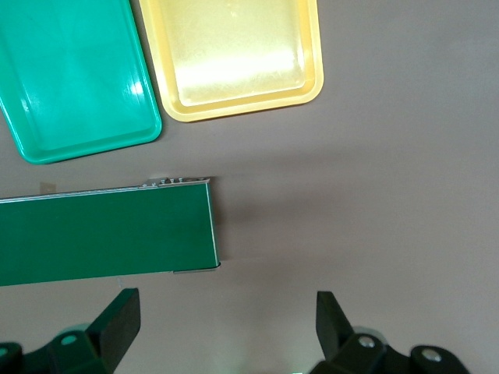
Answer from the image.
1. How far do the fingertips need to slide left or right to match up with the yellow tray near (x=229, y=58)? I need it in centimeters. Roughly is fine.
2 centimeters left
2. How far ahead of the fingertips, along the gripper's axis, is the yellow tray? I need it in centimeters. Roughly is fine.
36 centimeters
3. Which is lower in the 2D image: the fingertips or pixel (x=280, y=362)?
pixel (x=280, y=362)
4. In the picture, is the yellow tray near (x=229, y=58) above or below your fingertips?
above
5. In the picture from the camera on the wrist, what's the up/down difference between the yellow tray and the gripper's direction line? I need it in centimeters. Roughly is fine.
24 centimeters up
